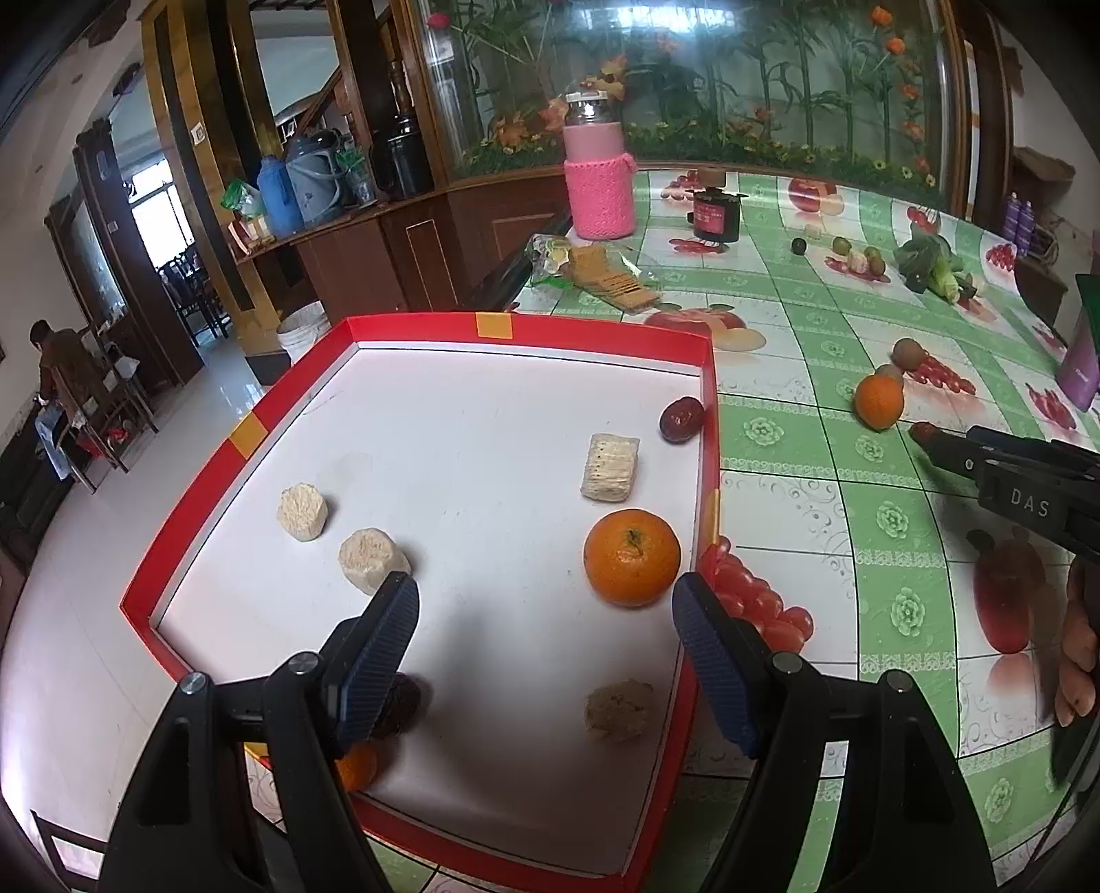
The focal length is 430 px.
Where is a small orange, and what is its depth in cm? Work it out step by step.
Location: (632, 550)
Edge pixels: (632, 508), (632, 606)
Apparent size = 606 - 508 = 98 px
Physical size ≈ 3.4 cm
Distance = focal length · physical size / apparent size = 430 · 3.4 / 98 = 14.9 cm
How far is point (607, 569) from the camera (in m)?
0.138
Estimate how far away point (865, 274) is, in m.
0.343
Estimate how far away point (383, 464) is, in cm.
21.4
